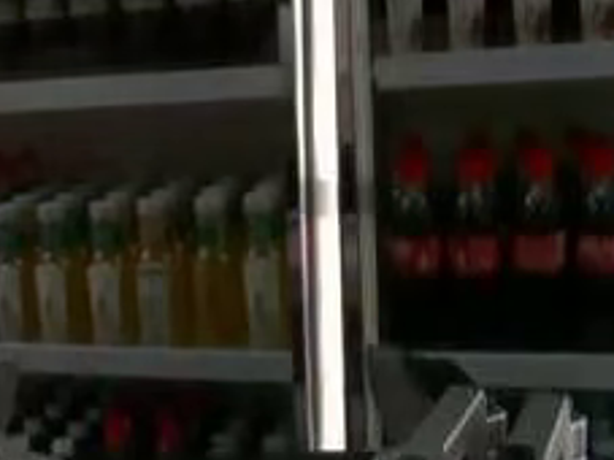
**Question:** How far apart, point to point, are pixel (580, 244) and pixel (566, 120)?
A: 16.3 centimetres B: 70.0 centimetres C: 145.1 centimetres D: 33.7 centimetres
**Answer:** D: 33.7 centimetres

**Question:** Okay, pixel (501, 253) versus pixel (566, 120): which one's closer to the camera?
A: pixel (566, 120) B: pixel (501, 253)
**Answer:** B: pixel (501, 253)

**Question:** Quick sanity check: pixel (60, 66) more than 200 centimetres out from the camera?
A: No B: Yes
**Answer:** A: No

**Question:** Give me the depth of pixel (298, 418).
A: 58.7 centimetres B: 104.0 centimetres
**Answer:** B: 104.0 centimetres

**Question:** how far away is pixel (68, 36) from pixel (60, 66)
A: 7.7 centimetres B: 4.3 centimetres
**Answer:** B: 4.3 centimetres

